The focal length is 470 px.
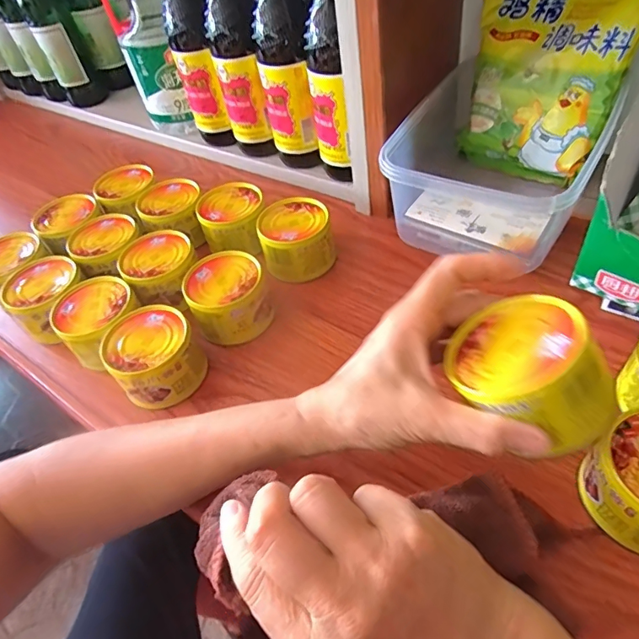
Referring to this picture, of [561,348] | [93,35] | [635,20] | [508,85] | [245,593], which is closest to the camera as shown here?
[245,593]

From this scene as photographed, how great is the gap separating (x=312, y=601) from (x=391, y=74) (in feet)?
1.369

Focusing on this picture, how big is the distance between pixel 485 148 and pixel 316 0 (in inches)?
8.94

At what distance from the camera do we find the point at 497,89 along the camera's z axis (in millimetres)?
476

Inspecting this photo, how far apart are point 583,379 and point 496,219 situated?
252 mm

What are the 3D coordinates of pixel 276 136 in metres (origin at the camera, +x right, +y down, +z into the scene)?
(-0.050, -0.215, 0.550)

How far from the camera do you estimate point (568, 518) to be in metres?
0.294

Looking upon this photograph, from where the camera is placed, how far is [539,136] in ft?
1.519

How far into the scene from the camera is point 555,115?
1.466 ft

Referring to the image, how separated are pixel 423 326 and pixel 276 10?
1.246 feet

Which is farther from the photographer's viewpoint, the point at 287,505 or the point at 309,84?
the point at 309,84

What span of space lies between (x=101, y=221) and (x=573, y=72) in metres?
0.488

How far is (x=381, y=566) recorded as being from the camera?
17.9 centimetres

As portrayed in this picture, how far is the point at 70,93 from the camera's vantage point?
82.7 centimetres

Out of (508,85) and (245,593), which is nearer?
(245,593)

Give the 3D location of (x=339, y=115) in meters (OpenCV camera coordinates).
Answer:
(0.020, -0.207, 0.475)

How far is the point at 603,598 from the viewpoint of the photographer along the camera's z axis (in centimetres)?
26.9

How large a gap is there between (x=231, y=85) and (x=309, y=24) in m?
0.138

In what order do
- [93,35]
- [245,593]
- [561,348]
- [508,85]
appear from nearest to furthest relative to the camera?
[245,593] → [561,348] → [508,85] → [93,35]

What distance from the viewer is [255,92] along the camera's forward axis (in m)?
0.541

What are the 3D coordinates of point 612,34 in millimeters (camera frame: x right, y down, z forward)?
(256, -249, 410)

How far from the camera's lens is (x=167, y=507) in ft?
0.976

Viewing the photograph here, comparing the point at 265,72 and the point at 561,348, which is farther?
the point at 265,72
